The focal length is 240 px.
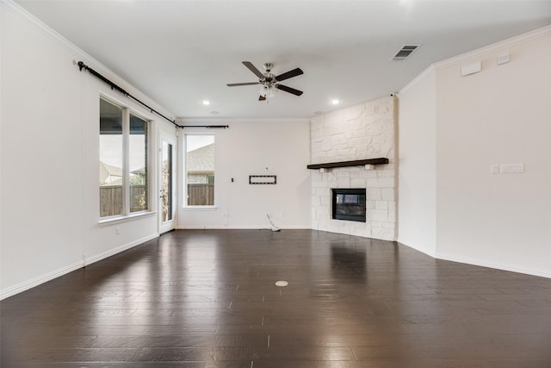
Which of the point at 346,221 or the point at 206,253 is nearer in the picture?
the point at 206,253

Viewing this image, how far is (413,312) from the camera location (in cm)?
202

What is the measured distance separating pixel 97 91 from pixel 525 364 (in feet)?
16.8

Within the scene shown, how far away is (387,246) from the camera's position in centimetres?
425

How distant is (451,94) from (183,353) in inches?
173

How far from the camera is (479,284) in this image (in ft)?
8.50

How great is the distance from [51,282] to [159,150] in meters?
3.12

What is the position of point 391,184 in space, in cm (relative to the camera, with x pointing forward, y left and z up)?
(473, -227, -2)

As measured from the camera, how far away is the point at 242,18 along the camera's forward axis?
8.21 ft

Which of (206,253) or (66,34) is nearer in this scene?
(66,34)

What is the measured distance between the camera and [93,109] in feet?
11.1

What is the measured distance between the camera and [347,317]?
1.94 metres

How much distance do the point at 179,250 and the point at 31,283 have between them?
1.81 meters

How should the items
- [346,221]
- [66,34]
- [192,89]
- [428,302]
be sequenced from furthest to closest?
[346,221], [192,89], [66,34], [428,302]

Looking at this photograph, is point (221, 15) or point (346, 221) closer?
point (221, 15)

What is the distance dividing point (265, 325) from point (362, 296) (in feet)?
3.38

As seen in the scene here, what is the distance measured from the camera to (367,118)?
506cm

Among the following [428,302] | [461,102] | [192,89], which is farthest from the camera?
[192,89]

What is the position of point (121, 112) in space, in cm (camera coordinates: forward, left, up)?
(420, 267, 124)

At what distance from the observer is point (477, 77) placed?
10.8ft

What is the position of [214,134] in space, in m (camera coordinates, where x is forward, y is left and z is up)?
(6.22, 1.57, 1.27)

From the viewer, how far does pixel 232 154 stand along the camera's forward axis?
6.19 metres

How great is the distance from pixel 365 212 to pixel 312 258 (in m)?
2.19
